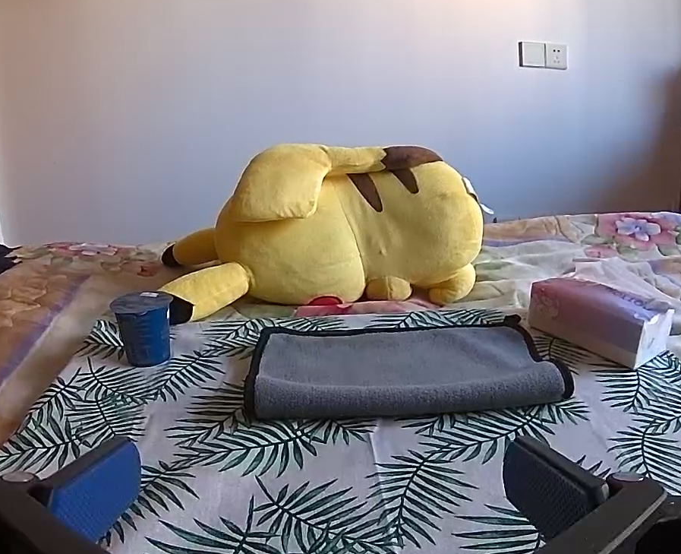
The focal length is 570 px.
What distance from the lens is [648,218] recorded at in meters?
1.08

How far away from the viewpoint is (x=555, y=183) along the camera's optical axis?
180.3 centimetres

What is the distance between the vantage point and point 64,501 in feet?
0.32

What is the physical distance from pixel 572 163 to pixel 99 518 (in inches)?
75.57

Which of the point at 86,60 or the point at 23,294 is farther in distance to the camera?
the point at 86,60

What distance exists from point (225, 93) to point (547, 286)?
134.7cm

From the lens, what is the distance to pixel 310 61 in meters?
1.66

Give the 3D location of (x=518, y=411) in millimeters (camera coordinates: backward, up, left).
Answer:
(-471, -116, -157)

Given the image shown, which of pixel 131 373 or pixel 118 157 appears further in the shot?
pixel 118 157

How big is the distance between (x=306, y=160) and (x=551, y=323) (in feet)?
1.27

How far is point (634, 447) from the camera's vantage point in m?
0.41

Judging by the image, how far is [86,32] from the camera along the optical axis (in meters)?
1.58

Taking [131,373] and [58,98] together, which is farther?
[58,98]

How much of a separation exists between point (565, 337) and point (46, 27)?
1797 millimetres

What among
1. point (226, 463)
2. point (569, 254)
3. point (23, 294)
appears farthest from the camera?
point (569, 254)

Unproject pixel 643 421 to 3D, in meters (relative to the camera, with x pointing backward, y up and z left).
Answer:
(-0.440, -0.124, -0.270)

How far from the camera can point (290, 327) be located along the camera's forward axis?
659mm

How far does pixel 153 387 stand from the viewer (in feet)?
1.73

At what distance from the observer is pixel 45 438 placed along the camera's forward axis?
0.43 meters

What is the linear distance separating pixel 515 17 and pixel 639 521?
1.86 meters

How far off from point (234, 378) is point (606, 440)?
35.0 cm

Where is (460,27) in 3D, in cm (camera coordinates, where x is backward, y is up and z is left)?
(-164.2, 78.9, -38.0)

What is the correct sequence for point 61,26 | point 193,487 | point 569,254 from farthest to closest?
point 61,26 > point 569,254 > point 193,487
